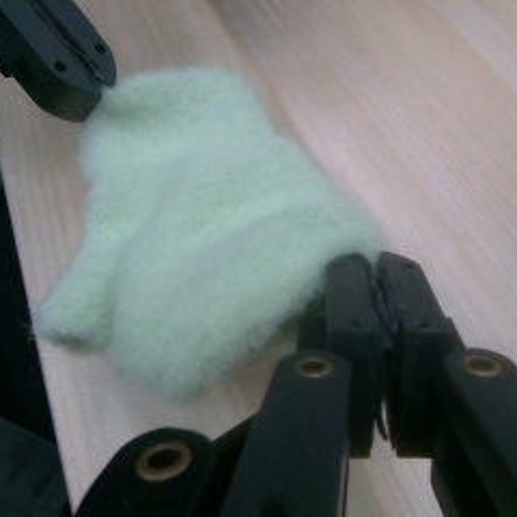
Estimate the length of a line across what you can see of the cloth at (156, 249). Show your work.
True span ≈ 9.0 cm
Opposite edges: (56, 341), (279, 138)
Span in pixels = √((279 − 56)² + (341 − 138)²) = 302 px
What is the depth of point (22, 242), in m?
0.16
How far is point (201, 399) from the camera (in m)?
0.12
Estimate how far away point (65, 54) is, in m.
0.14
